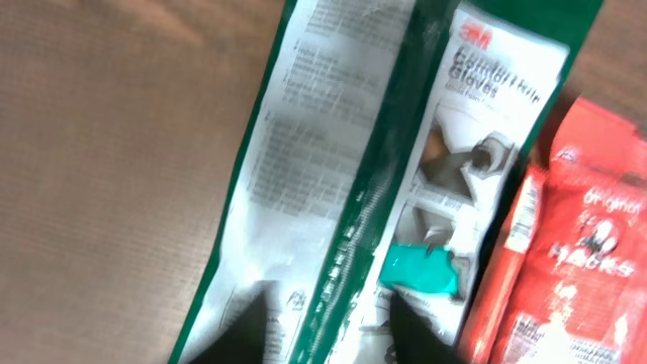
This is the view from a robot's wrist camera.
the packet @ 334,134 depth along approach from the fingertips: 68 millimeters
end effector lateral offset to the packet @ 334,134: 4 millimeters to the right
wrist-cam vertical offset from the gripper's centerline to the packet @ 334,134: 27 millimeters up
